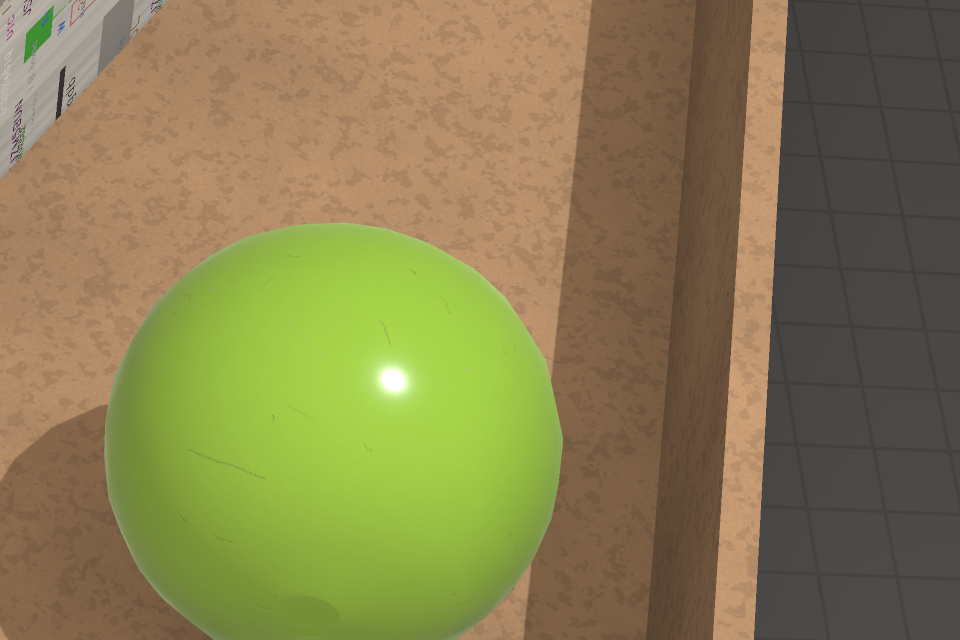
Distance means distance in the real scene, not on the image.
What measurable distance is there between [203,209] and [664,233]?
9.5 cm

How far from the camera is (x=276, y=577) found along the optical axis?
588mm

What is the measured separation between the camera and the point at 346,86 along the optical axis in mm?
733

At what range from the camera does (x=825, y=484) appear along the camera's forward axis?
688 millimetres

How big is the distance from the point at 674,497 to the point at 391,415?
0.281 ft

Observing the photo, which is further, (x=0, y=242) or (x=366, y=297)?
(x=0, y=242)

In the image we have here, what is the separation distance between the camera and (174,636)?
63.6 centimetres

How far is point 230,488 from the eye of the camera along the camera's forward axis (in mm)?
583

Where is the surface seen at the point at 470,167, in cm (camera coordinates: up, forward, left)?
(3.1, 72.3, 0.2)

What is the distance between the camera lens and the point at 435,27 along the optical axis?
2.455ft

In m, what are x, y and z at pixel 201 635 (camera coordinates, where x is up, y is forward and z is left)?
(-0.057, 0.637, 0.051)

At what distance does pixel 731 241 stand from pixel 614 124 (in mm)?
111

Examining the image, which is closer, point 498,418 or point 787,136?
point 498,418

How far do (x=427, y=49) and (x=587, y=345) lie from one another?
3.32 inches

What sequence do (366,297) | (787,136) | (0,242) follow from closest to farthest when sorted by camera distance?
1. (366,297)
2. (0,242)
3. (787,136)

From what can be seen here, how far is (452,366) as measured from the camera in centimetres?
58.8

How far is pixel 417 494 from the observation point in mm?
583

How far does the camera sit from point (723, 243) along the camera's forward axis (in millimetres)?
643

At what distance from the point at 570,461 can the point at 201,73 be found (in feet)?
0.40

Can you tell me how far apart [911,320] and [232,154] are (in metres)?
0.14

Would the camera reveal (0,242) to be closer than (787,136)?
Yes

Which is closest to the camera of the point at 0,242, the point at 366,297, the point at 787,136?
the point at 366,297

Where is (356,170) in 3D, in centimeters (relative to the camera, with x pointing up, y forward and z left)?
(3.1, 71.8, 2.5)
